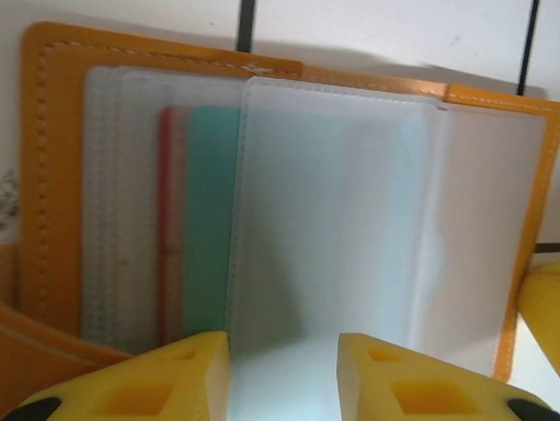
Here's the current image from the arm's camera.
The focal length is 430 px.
<question>depth of the surface at (105,286)</question>
<answer>3.5 in</answer>
<question>i need the depth for the surface at (19,59)</question>
<answer>3.1 in</answer>
<question>Next, the distance between the surface at (379,36) and the surface at (19,59).</question>
<answer>3.3 in</answer>
<question>Range to the surface at (250,102)?</question>
<answer>3.7 in</answer>
<question>Between the surface at (543,294) and the surface at (310,286), what's closest to the camera?</question>
<answer>The surface at (310,286)</answer>
<question>Compute the depth of the surface at (379,36) in camera coordinates.</question>
<answer>4.5 in</answer>
<question>Tell me how far it is between the surface at (310,286) and the surface at (543,294).</question>
<answer>3.6 in</answer>
<question>Depth reading at the surface at (164,179)?</question>
<answer>3.5 in</answer>
